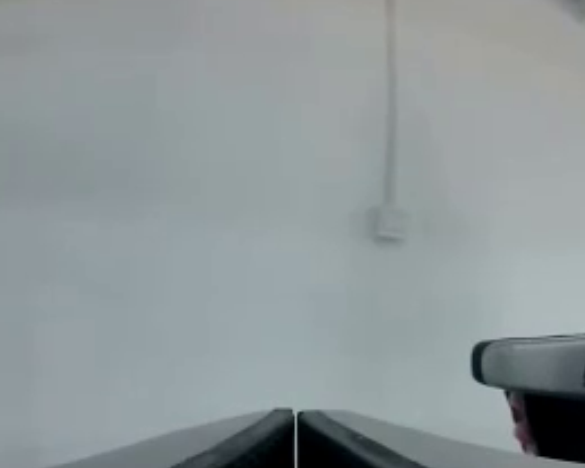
From the camera, how far is the point at <550, 61> (millimeters)?
1044 mm
Looking at this photo, what's the depth of the point at <446, 14> (millimeters)?
1006 mm
So how far is the point at <412, 282> from the point at <73, 365> (millimeters)?
953 mm
Report the depth value at the point at <500, 208>. Answer in millimeters.
948 mm
The point at <174, 84> is how far from the camera (millimeters)?
883 mm
What distance separates the point at <73, 365> from the camera (millimeters)?
777 mm
